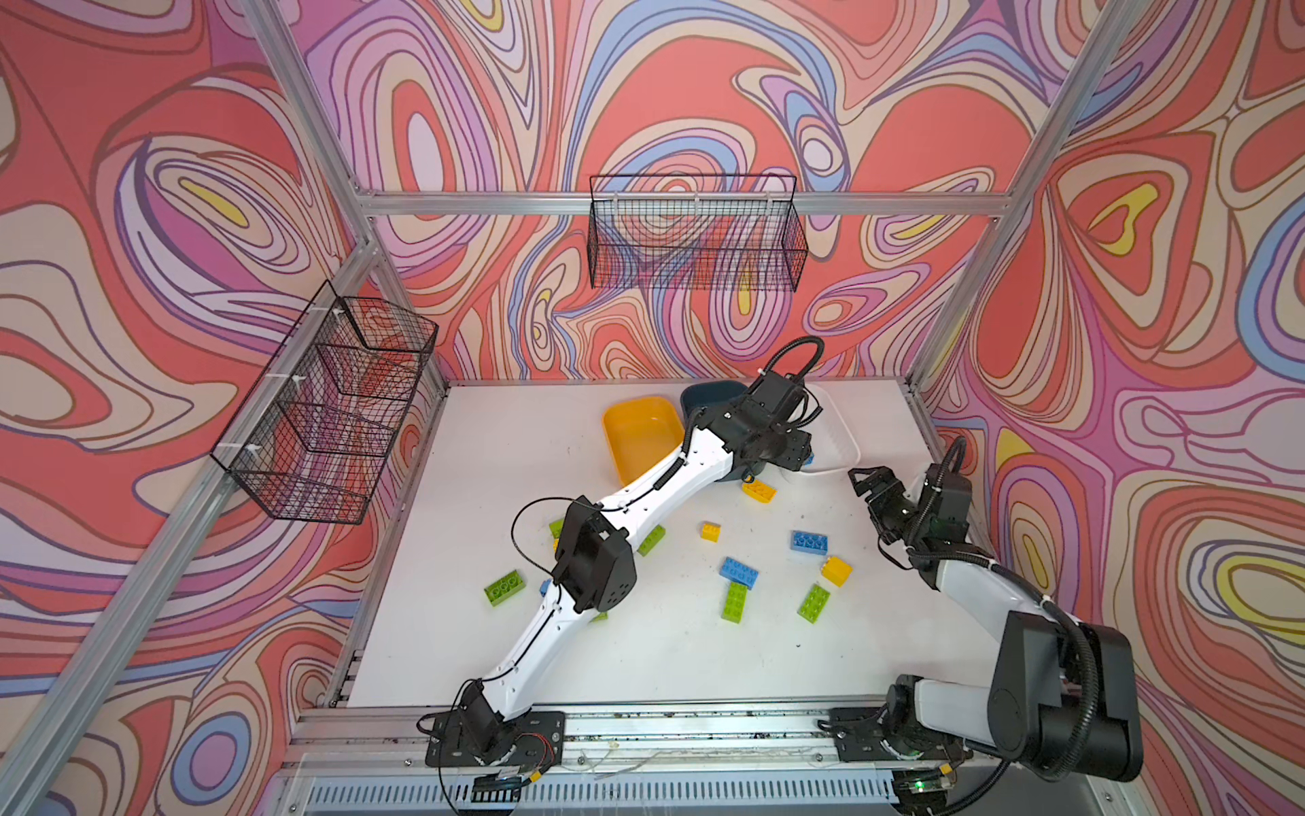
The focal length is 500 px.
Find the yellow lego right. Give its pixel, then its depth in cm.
(835, 570), 90.9 cm
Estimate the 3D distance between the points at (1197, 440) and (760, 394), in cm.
53.4
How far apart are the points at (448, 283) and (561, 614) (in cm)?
78.2
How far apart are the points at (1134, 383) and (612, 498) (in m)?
0.741
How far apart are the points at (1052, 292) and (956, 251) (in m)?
0.230
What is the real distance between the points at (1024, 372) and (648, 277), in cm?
75.0
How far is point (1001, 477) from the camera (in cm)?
97.9
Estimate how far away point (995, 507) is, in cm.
100.0
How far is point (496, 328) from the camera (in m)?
1.167
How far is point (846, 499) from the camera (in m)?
1.024
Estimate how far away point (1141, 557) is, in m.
0.686
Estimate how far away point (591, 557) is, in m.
0.600
